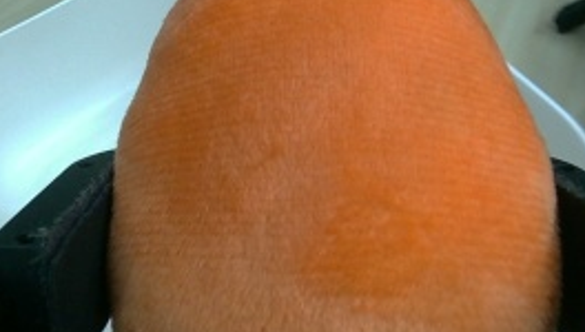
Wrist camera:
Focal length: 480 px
[request] What's the range from the camera to the orange plush drumstick at (x=326, y=171)? In cm, please.
[reply] Around 6.3 cm.
[request] What's the range from the camera to point (x=521, y=80)? In cm, please.
[reply] Around 17.2 cm.
[request] What's the range from the camera to point (x=89, y=286)? In cm, please.
[reply] Around 7.4 cm.
[request] What's the range from the camera to point (x=322, y=189)? In cm, please.
[reply] Around 6.3 cm.
[request] What's the range from the camera to point (x=34, y=131)? In cm, please.
[reply] Around 28.9 cm.
[request] What's the range from the camera to point (x=216, y=260)? In cm, please.
[reply] Around 6.4 cm.
[request] Tell me if point (x=96, y=224) is beyond 20 cm from the camera. True or false?
[reply] False.
